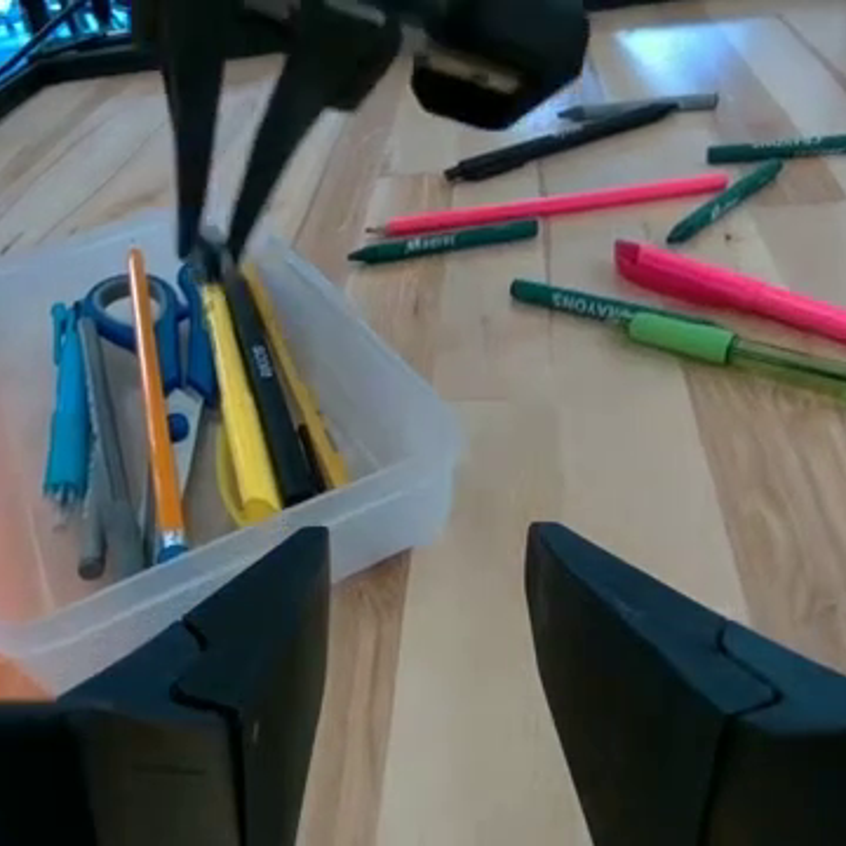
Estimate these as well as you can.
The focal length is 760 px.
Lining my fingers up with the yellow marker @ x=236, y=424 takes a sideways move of 52 mm to the left.
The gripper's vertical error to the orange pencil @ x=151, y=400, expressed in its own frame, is 24 mm down.
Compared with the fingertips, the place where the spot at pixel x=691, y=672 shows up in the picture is lower.
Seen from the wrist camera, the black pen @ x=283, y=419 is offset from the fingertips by 37 mm to the left.
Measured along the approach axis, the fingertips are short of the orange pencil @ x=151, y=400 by 151 mm.
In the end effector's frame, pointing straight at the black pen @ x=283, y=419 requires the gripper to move down.
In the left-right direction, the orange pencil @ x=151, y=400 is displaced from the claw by 82 mm to the left.
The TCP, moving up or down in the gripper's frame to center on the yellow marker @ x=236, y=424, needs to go 28 mm down.
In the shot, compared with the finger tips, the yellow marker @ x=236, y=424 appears higher.
